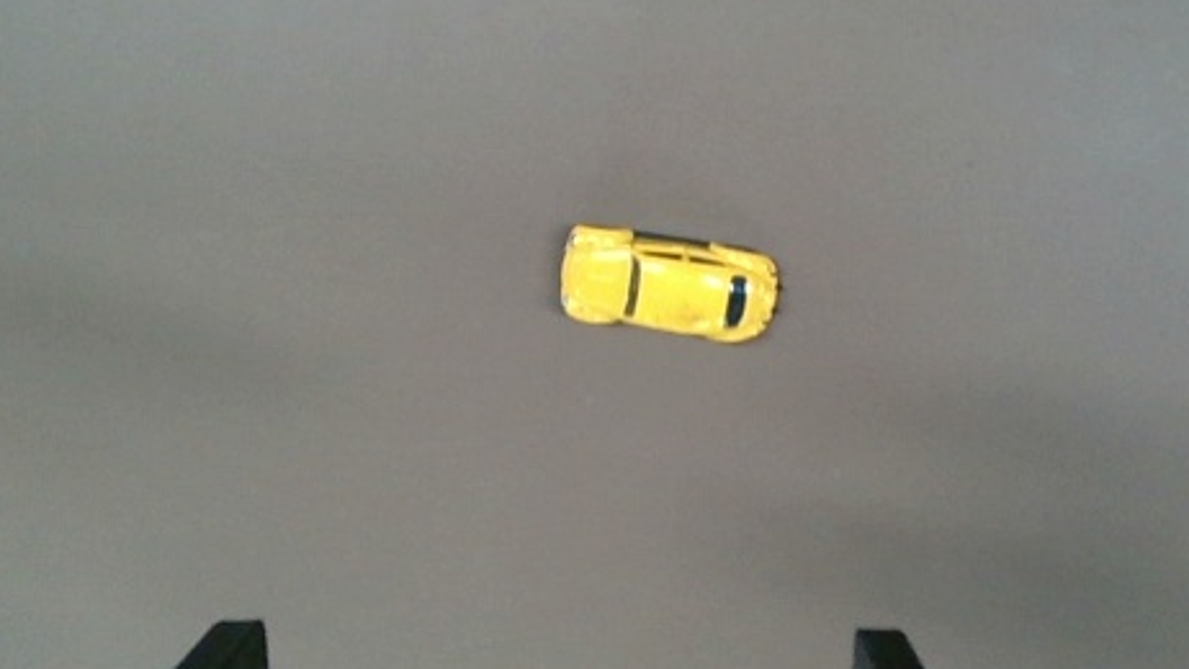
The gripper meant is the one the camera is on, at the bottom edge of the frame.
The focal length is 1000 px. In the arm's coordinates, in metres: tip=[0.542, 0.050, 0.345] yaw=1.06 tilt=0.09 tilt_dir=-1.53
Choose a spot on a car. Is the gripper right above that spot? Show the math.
Car: at (670, 284)
Spot straight below the gripper: (654, 306)
Offset right in the image ≈ 0.008 m
Offset up in the image ≈ 0.010 m
Image right, in the arm's axes = (cos(yaw), sin(yaw)) = (cos(1.06), sin(1.06)) = (0.489, 0.872)
Image up, in the arm's axes = (-sin(yaw), cos(yaw)) = (-0.872, 0.489)
Move = offset right × image right + offset up × image up = 0.008 × (0.489, 0.872) + 0.010 × (-0.872, 0.489) = (-0.005, 0.012) m
Goal = tip + move = (0.542, 0.050) + (-0.005, 0.012) = (0.537, 0.062) m
Length of the move = √((-0.005)² + 0.012²) = 0.013 m
Lined up (within 0.02 m)? 0.013 < 0.02, so yes
